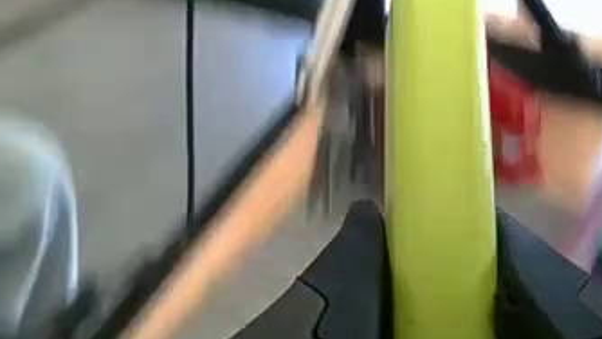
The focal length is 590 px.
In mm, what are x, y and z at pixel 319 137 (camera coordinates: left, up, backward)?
(-16, 25, -450)

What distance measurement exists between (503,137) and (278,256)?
0.646ft

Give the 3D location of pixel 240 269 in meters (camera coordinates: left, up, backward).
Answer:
(0.034, -0.059, -0.355)

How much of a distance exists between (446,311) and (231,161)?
14.09 inches

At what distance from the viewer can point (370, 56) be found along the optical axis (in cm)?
54.2

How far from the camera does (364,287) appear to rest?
0.072 metres

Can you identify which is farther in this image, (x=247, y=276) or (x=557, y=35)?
(x=557, y=35)

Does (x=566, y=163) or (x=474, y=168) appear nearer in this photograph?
(x=474, y=168)

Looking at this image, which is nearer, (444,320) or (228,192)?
(444,320)

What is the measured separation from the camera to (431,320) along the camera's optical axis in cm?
7.7

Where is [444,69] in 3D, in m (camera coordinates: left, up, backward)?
(-0.022, 0.015, -0.087)

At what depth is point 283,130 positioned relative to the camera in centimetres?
45.6

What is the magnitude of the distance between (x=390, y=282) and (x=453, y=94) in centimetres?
2.9

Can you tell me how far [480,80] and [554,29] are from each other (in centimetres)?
45.7

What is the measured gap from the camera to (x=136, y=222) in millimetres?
381

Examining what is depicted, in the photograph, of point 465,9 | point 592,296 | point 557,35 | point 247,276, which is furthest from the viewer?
point 557,35

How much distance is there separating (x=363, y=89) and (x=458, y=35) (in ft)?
1.360

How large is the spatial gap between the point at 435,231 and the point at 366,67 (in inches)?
18.11

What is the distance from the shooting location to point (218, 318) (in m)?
0.330

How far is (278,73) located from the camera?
1.707 ft

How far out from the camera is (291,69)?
20.73 inches

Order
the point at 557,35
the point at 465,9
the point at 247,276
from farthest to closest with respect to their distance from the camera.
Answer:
the point at 557,35 → the point at 247,276 → the point at 465,9

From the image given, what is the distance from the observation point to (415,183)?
0.274 ft
